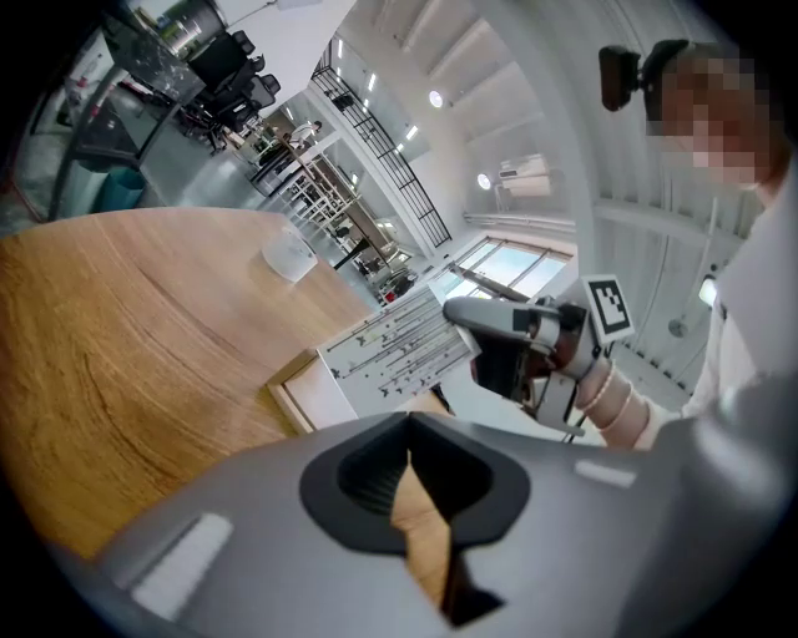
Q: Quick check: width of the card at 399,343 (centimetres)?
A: 12.2
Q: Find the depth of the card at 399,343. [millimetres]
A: 178
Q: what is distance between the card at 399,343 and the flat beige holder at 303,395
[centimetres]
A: 10.6
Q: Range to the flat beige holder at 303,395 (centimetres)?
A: 16.0
